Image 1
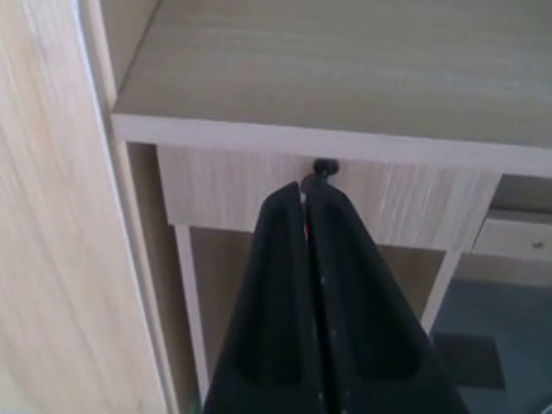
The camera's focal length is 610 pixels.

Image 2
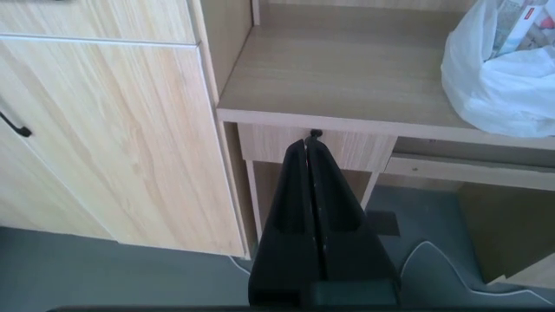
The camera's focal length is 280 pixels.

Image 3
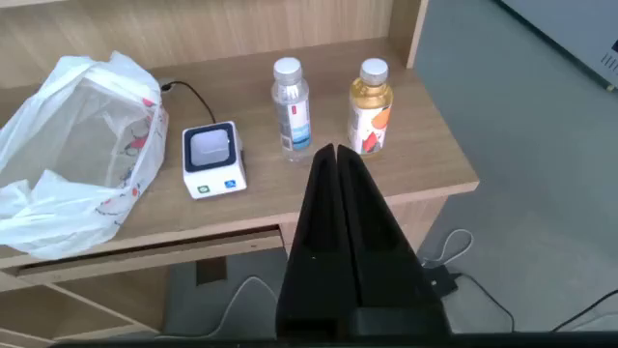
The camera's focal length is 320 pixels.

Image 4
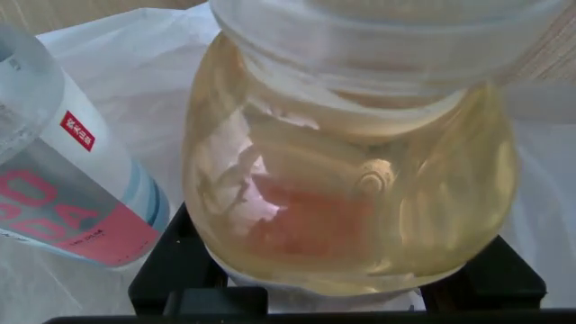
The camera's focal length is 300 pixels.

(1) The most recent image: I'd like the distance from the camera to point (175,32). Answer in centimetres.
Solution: 31.7 cm
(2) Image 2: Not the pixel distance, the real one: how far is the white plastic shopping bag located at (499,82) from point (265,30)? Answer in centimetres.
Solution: 47.3 cm
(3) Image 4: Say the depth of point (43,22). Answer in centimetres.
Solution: 31.2 cm
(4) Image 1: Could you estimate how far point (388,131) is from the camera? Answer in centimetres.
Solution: 47.5 cm
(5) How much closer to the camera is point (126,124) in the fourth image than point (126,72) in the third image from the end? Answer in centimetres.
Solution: 16.1 cm
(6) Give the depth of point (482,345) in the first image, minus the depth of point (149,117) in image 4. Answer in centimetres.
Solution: 87.5 cm
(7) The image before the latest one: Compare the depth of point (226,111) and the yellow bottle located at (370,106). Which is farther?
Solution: point (226,111)
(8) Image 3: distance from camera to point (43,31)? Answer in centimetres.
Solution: 69.8 cm
